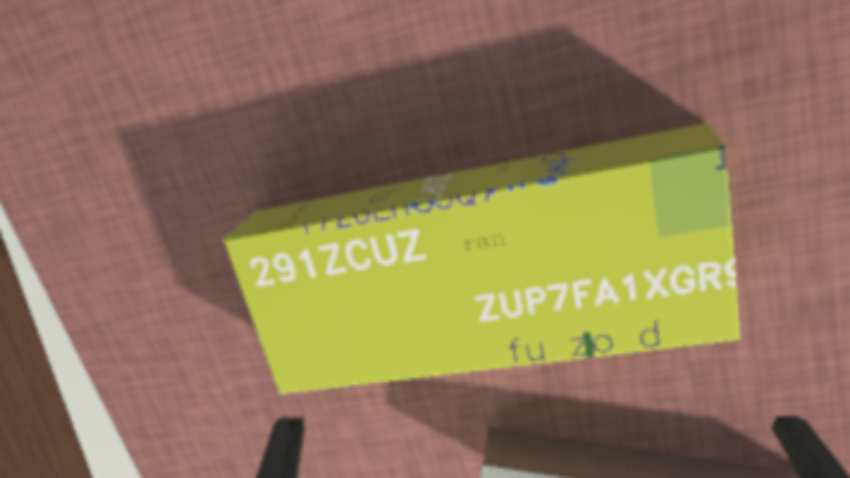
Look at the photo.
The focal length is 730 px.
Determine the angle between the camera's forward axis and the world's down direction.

23 degrees

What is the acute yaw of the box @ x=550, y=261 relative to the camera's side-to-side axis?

14 degrees

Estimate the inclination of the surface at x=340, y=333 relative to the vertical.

90 degrees

